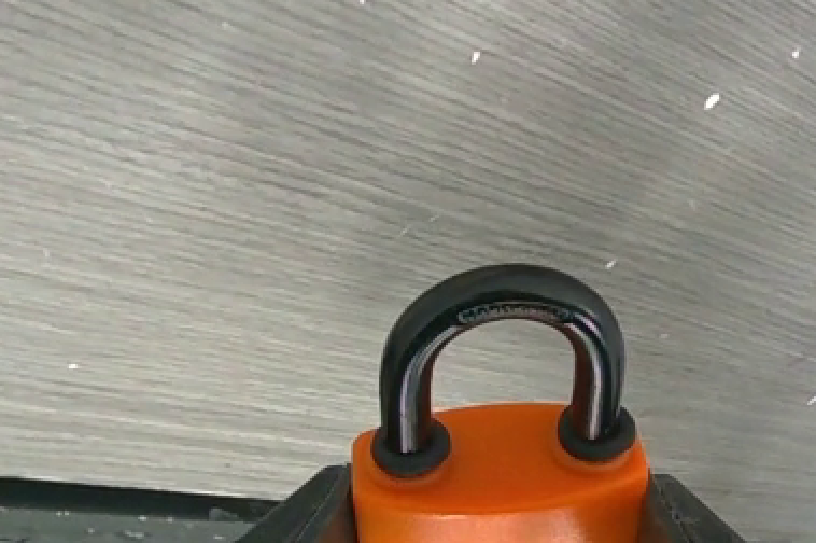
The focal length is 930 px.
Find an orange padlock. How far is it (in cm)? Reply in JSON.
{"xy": [500, 516], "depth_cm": 12.8}
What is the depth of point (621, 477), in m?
0.131
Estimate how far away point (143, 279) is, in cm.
25.1
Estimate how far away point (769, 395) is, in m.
0.408
